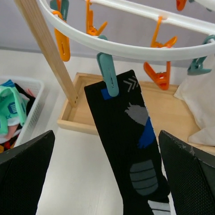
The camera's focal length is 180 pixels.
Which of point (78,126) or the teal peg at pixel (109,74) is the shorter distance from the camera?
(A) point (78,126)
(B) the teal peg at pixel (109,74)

B

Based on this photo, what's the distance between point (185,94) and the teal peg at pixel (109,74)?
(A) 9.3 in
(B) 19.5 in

B

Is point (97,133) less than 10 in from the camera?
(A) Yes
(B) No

B

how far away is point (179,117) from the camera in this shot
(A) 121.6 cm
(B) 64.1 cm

B

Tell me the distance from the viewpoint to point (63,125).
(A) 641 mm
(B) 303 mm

A

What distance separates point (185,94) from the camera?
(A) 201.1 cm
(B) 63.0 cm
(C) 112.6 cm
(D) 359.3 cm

B

